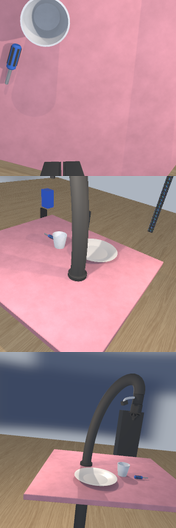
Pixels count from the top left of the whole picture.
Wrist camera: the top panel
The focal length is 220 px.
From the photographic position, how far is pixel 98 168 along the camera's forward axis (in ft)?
1.963

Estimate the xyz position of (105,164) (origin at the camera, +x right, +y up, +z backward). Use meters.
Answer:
(0.046, -0.206, -0.597)

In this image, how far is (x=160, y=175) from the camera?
63.7cm

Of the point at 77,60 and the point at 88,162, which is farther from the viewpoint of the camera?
the point at 88,162

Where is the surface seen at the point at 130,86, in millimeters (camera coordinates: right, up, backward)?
(96, 3, -511)

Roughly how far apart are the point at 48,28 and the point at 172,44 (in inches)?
10.29

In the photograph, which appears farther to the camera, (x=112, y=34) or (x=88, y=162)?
(x=88, y=162)

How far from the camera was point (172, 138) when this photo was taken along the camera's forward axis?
587mm

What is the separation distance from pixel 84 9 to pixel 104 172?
42.5cm

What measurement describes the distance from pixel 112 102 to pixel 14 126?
0.784ft

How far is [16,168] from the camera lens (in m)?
1.575

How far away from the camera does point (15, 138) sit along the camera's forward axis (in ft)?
1.728

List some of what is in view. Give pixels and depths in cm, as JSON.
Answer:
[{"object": "screwdriver", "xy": [13, 59], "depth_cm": 42.8}, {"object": "cup", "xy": [45, 22], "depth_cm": 42.3}]

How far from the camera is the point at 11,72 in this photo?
446 mm

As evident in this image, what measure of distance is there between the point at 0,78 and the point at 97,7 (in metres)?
0.249

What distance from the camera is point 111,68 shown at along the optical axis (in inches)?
19.12

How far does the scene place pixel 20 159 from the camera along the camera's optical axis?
55.4 centimetres
